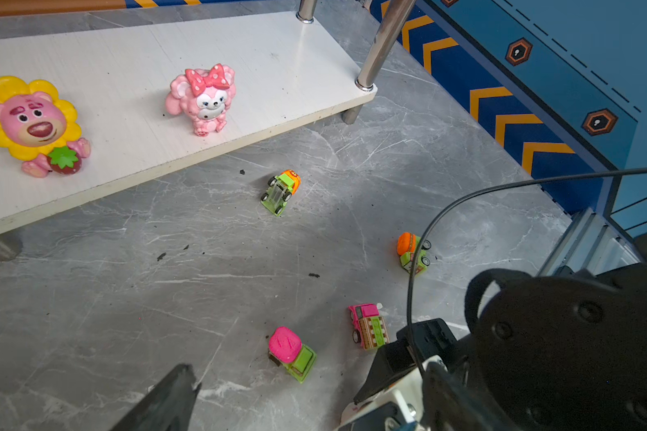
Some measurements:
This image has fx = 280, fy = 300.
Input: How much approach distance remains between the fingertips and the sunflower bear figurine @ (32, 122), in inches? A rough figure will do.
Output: 6
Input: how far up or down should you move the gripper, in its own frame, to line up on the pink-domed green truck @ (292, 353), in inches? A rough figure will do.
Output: down 5
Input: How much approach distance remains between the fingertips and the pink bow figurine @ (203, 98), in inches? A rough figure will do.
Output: 9
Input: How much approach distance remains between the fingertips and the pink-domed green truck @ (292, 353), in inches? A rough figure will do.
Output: 5
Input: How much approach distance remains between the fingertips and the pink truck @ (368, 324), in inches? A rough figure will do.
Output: 6
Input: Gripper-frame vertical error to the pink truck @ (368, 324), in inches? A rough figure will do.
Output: down 5
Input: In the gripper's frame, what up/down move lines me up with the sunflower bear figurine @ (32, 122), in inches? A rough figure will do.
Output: up 2
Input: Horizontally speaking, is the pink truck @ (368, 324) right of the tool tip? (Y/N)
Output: Y
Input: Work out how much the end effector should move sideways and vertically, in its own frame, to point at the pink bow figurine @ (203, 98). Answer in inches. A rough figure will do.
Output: left 4 / up 3
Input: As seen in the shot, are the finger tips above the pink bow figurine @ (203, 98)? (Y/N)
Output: N
